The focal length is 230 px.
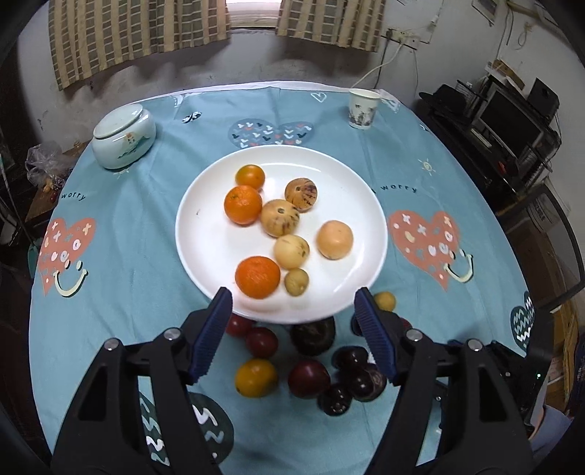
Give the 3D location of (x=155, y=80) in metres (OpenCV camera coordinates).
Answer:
(-0.634, -0.702, 0.718)

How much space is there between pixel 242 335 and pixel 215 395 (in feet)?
0.24

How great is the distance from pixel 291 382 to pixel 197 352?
0.14 metres

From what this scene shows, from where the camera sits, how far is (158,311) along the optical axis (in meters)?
0.20

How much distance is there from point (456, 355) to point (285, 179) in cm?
29.6

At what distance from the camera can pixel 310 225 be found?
285 mm

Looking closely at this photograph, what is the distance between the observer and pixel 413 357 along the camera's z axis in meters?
0.06

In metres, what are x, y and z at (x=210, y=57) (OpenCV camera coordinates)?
(-0.363, -0.771, 0.724)

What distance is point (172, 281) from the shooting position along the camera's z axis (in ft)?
0.74

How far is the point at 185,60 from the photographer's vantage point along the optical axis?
693 mm

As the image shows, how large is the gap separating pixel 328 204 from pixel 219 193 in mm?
151

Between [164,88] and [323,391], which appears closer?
[323,391]

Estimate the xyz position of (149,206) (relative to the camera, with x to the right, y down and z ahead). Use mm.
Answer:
(-204, -37, 273)

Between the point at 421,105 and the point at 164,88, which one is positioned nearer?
the point at 164,88

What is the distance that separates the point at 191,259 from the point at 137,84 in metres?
1.06

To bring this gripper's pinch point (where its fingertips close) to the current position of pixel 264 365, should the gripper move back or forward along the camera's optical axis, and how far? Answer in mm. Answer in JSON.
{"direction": "forward", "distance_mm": 42}

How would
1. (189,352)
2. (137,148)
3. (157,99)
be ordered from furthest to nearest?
1. (157,99)
2. (137,148)
3. (189,352)

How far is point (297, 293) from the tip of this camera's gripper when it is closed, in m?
0.09

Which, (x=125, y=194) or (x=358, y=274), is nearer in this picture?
(x=358, y=274)

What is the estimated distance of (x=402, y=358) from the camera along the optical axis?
6.6 cm

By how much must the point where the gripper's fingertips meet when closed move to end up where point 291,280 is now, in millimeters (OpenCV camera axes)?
(-1, 13, 88)

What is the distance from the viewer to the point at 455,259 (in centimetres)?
28.9

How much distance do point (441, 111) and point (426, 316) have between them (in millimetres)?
1132

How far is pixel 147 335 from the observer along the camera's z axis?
0.614 feet

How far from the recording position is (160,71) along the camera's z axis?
2.263 feet

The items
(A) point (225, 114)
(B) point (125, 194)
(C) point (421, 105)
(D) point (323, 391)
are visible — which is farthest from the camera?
(C) point (421, 105)

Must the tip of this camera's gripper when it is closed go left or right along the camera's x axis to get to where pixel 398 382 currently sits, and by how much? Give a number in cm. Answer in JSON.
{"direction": "right", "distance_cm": 3.9}
